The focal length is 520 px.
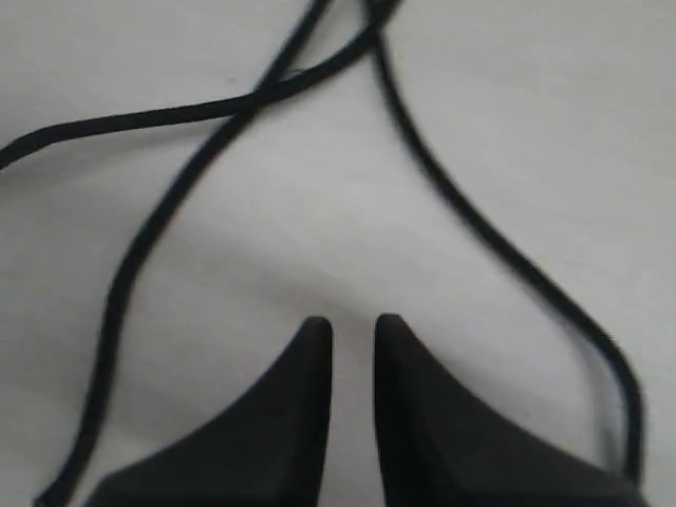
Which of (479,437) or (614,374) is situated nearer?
(479,437)

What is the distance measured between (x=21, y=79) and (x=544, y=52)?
218mm

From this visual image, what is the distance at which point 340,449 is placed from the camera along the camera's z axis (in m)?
0.207

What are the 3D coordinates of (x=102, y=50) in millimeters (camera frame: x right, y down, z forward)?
(-98, -77, 222)

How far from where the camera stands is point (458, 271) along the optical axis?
21.0 centimetres

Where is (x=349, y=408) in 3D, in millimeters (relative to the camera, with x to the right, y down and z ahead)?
(5, 70, 208)

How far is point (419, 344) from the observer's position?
101 millimetres

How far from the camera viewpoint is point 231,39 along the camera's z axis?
220 mm

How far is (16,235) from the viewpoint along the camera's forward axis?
21.6cm

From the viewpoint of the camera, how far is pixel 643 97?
0.212m

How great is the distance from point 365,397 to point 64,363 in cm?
12.2

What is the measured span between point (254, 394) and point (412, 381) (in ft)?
0.084

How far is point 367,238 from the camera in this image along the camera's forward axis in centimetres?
21.2

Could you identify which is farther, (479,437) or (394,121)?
(394,121)

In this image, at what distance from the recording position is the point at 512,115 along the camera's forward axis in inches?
8.41

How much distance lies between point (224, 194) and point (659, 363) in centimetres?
18.5

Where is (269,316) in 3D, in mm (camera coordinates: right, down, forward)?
(-27, 34, 211)

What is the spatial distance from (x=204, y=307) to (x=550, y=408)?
0.143 m

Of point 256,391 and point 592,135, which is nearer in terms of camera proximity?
point 256,391

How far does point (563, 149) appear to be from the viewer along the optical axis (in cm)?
21.2

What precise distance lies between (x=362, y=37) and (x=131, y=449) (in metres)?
0.191
